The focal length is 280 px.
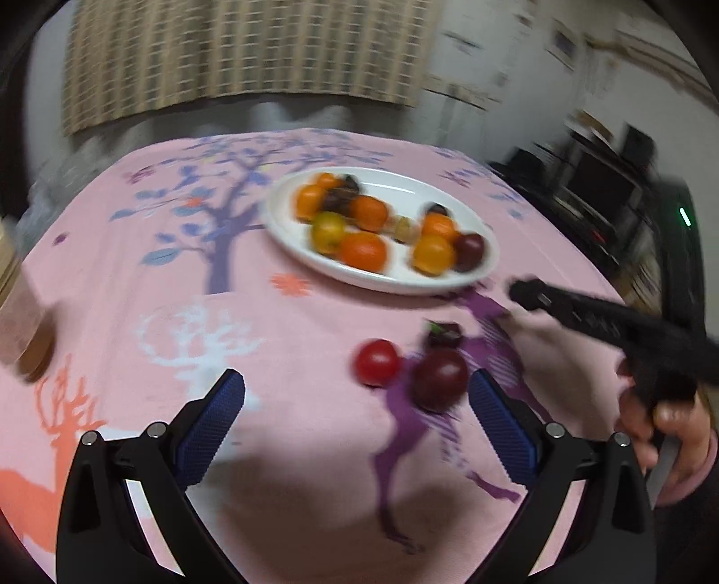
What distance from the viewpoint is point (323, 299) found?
0.711 feet

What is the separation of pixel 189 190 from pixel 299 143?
270 millimetres

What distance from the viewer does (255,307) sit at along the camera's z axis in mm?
199

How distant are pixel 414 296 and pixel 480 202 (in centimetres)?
31.1

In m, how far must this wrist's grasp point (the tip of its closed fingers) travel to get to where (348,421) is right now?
0.046

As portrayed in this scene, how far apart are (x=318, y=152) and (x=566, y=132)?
1.493 meters

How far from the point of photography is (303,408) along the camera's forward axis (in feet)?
0.505

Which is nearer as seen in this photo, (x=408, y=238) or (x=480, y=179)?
(x=408, y=238)

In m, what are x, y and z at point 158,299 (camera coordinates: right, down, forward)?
(-0.162, 0.003, 0.186)

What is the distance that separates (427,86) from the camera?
88.5cm

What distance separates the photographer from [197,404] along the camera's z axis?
7.8cm

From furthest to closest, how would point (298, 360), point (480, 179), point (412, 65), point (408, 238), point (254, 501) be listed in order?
point (412, 65), point (480, 179), point (408, 238), point (298, 360), point (254, 501)

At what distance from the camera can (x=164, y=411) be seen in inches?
5.07

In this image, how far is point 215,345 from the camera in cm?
17.1

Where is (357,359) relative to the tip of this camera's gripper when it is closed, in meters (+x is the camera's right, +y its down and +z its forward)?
(0.001, 0.004, 0.035)

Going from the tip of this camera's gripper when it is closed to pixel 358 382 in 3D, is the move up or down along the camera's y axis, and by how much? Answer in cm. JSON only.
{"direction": "down", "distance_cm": 2.1}

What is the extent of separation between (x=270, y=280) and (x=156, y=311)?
0.101 m

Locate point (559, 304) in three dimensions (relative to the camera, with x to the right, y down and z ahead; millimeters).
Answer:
(121, 5, 131)

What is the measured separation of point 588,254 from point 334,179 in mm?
992

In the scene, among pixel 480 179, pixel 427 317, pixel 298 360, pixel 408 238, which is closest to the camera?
pixel 298 360

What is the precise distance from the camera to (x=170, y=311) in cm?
18.0

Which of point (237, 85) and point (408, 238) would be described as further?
point (237, 85)

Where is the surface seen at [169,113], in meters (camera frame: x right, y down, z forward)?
(-0.696, -0.681, 0.684)

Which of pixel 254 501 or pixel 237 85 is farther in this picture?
pixel 237 85

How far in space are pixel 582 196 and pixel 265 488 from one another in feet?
5.506

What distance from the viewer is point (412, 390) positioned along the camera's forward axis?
0.533 feet

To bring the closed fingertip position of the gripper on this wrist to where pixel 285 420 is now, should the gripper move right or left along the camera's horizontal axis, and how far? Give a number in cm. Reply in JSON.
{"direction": "left", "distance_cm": 4.1}
